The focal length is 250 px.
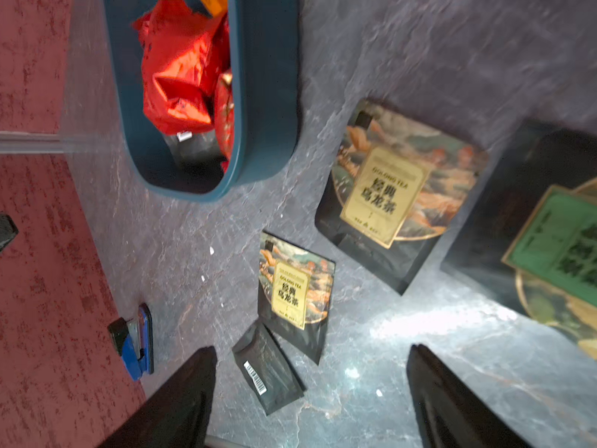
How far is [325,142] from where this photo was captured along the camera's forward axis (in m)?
0.18

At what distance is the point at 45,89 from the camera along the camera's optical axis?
580 mm

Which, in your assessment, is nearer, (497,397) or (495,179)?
(495,179)

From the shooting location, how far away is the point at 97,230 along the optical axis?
60.3 cm

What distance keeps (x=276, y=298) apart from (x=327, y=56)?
185 millimetres

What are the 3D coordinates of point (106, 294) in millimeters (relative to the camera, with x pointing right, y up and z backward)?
(-505, -173, -689)

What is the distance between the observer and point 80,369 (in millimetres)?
611

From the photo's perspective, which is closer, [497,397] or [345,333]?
[497,397]

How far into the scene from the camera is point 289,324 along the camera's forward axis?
23.2 cm

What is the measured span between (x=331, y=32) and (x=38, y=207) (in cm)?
84.1

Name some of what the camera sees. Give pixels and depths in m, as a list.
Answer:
- barcode (255, 378): 0.290 m

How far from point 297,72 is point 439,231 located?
13.2 cm

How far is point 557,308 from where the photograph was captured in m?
0.11

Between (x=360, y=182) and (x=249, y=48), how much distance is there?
0.09 m

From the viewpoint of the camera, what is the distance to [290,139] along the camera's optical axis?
0.18 meters

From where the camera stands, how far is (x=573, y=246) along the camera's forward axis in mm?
103

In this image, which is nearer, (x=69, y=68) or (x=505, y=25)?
(x=505, y=25)

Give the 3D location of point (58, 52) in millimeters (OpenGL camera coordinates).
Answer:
(-482, 323, -520)
